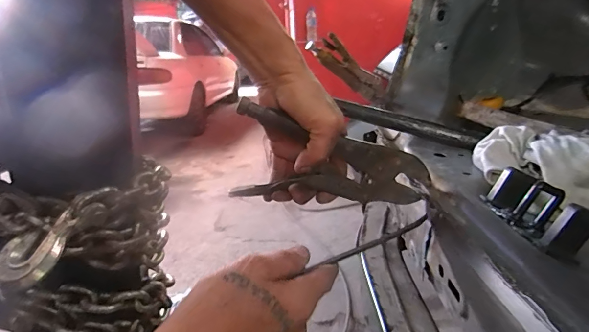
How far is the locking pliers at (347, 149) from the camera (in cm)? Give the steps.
Edges: (235, 187), (413, 202)
Actual size across the view ~ 18.3 cm
Size in the image = sqrt((413 - 235)**2 + (202 - 187)**2) = 179 px
Focal length ~ 360 px
Distance from the camera = focal length * actual size / size in the image = 360 * 18.3 / 179 = 36.8 cm
